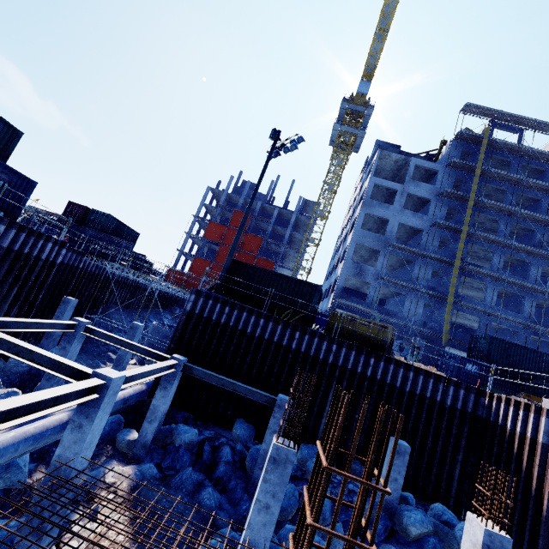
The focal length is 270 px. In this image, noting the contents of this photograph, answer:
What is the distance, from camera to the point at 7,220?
12.5 meters

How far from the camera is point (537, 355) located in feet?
77.5

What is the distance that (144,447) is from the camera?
37.2 feet

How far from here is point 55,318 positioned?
17703mm

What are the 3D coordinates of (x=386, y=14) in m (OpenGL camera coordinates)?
(16.21, 37.70, -39.75)

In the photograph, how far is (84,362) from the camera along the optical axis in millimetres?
20328

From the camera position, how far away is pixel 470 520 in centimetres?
655

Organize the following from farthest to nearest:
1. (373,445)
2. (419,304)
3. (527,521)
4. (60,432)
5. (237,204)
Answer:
1. (237,204)
2. (419,304)
3. (527,521)
4. (60,432)
5. (373,445)

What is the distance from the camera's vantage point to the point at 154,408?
458 inches

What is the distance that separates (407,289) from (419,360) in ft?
24.8

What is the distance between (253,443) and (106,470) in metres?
6.05

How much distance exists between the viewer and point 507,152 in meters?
33.1

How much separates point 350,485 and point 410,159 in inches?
1369

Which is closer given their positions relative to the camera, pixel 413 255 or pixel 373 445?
pixel 373 445

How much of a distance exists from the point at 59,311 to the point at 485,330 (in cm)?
3805

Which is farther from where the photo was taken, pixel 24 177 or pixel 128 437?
pixel 24 177

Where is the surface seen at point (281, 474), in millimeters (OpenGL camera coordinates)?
(173, -4746, -6504)

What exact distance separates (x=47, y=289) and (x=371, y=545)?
2539cm

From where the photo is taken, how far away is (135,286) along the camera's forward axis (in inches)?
1222

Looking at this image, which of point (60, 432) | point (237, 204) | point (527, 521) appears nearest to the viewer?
point (60, 432)

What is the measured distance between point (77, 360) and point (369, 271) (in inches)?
1111

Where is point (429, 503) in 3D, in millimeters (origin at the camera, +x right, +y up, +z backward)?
(7135, -10534, -12648)

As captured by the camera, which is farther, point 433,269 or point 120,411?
point 433,269
